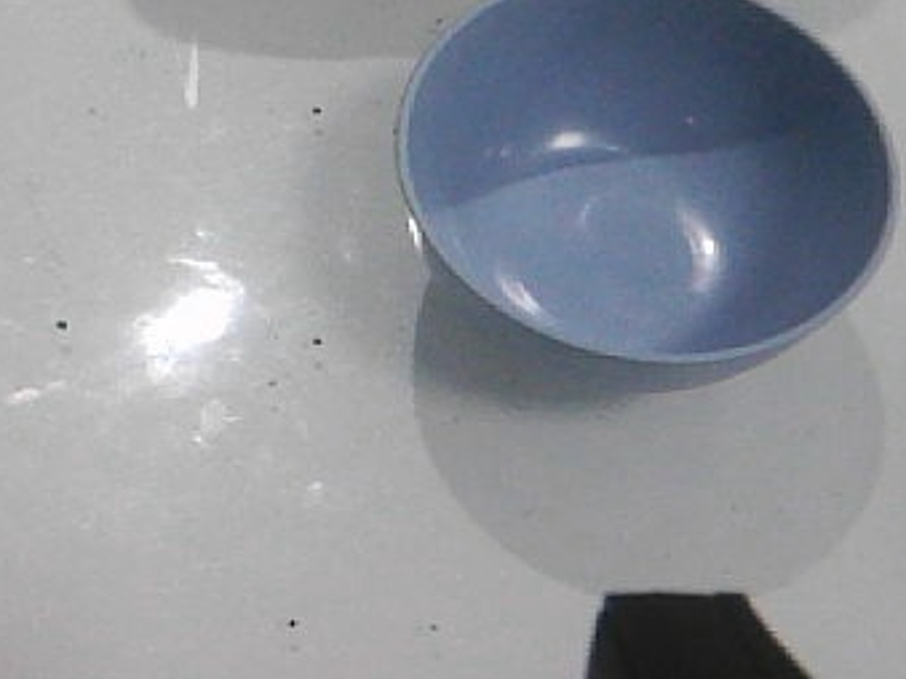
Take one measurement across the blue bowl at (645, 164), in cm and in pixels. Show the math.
Actual size ≈ 13.0 cm
Edges: (402, 168), (891, 168)
Apparent size = 891 - 402 = 489 px
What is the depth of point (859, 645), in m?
0.348
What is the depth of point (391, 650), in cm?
34.8
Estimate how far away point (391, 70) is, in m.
0.444
